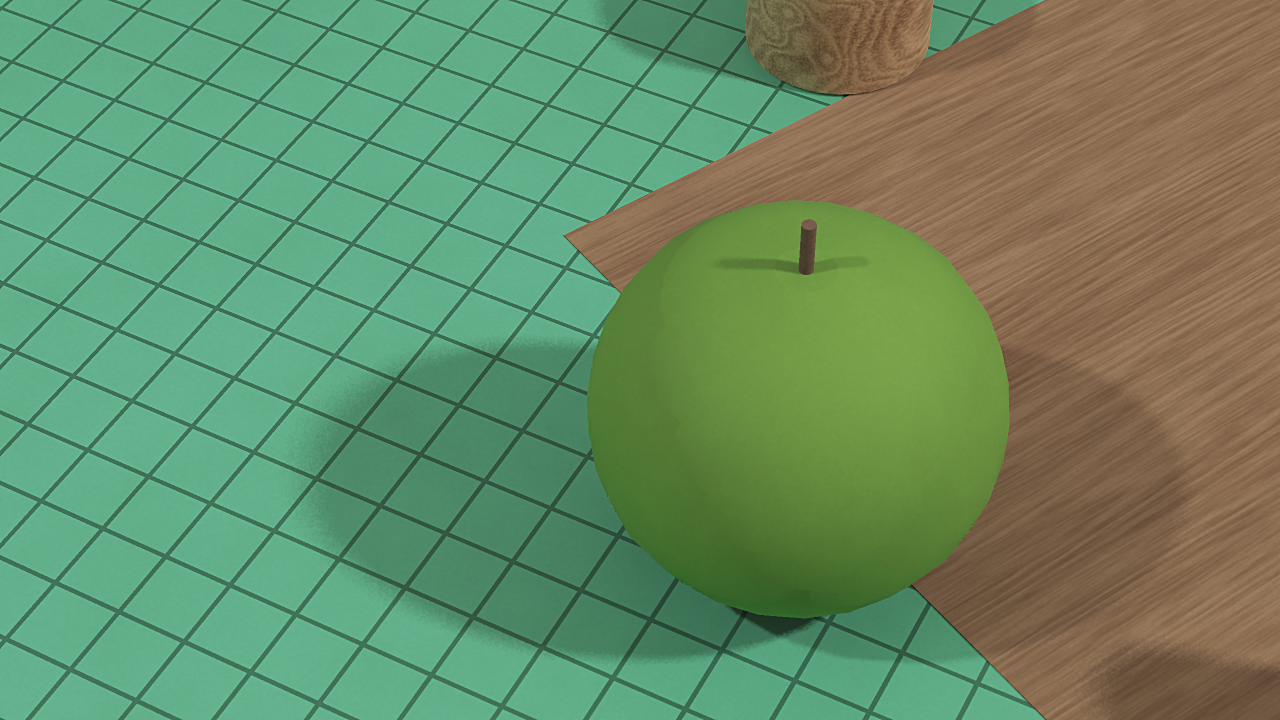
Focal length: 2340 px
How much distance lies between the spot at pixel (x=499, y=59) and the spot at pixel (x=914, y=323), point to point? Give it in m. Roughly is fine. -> 0.17
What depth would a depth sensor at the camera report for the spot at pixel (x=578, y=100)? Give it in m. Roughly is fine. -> 0.51
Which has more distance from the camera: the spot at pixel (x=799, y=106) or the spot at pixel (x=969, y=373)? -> spot at pixel (x=799, y=106)
